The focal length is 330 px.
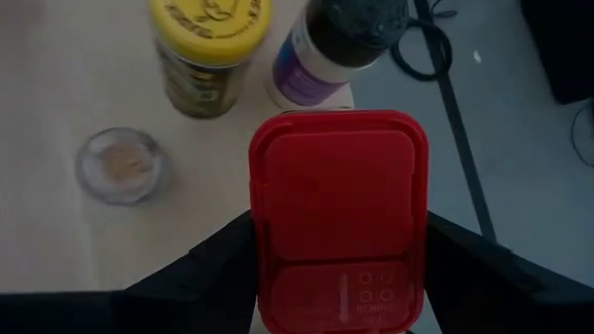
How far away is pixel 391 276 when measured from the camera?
0.298ft

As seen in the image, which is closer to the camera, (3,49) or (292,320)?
(292,320)

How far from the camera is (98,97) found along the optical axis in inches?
8.30

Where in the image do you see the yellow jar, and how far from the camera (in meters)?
(207,40), 0.127 meters

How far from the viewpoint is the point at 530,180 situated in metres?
1.553

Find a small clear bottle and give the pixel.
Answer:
(126, 167)

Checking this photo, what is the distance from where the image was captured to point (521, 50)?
1.621 metres

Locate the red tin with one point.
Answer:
(337,219)

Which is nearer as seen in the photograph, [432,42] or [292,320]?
[292,320]

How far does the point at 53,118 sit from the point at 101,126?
6.69 inches

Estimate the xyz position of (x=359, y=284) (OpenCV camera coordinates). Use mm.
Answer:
(17, 32, 91)

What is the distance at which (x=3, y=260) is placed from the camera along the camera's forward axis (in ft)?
1.014

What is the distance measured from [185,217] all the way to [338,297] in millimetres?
153

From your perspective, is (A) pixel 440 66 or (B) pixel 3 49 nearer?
(B) pixel 3 49

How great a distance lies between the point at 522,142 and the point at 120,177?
1830mm

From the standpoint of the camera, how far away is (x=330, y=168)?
0.083 m

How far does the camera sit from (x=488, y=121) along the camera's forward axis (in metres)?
1.510

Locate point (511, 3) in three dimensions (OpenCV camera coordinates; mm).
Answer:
(1086, -829, 1634)

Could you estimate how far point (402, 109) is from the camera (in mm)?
1389

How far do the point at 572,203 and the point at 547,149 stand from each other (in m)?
0.308
